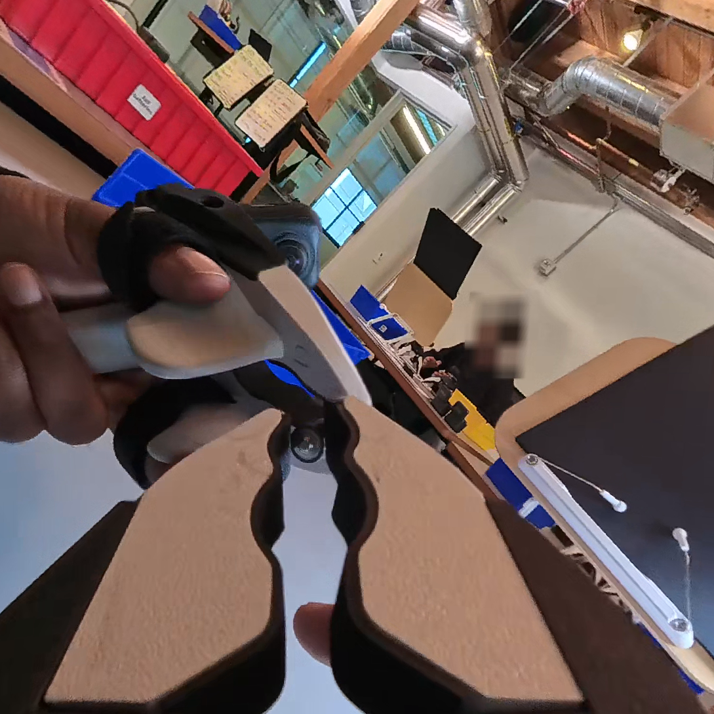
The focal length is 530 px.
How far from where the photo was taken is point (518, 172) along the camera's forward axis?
546.5 cm

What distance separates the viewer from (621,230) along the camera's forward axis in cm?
515.0

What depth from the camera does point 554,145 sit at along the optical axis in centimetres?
524.2

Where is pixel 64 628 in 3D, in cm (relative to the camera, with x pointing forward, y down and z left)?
(6.3, 3.7, 4.0)

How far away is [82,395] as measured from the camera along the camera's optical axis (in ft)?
0.565

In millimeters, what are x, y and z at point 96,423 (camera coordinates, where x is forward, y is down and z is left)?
(178, 25, 93)

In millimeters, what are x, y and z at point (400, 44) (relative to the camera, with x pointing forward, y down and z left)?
(5589, -2813, -346)

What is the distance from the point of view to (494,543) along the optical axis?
0.084 m

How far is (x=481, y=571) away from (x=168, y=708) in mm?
48

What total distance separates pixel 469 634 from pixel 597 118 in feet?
17.480

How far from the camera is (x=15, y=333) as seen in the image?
0.551ft

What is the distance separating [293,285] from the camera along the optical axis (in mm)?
170

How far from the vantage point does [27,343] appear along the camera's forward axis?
0.545 feet

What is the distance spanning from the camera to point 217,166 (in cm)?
95.0
